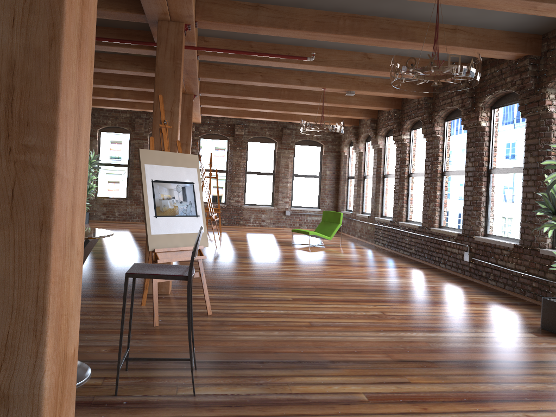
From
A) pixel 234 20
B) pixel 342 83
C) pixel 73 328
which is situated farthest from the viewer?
pixel 342 83

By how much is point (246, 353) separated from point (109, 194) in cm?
1176

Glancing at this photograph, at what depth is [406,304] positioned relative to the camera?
18.3 ft

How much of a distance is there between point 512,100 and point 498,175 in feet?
3.64

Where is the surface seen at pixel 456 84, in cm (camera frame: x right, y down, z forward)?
(176, -100, 474)

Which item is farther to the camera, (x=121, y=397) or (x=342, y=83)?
(x=342, y=83)

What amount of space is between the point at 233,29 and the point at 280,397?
423cm

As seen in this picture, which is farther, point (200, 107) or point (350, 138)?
point (350, 138)

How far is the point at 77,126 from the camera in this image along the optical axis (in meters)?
1.22

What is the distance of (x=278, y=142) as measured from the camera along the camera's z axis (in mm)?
14915

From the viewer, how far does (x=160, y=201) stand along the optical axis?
177 inches

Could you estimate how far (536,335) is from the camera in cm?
455

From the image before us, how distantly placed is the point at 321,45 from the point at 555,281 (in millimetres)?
4361

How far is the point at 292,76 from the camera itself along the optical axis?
339 inches

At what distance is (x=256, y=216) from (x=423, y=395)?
11.9m

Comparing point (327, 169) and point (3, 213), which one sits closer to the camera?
point (3, 213)

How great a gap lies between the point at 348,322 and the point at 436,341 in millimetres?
835

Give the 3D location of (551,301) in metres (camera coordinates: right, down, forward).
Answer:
(2.68, 1.13, 4.71)

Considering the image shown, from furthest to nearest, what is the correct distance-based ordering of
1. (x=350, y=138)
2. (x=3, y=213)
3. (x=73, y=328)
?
(x=350, y=138)
(x=73, y=328)
(x=3, y=213)

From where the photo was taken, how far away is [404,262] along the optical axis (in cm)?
904

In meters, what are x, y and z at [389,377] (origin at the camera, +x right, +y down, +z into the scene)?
(0.77, 1.32, 3.33)

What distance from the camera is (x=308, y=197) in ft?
50.1

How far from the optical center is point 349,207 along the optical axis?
1445 centimetres
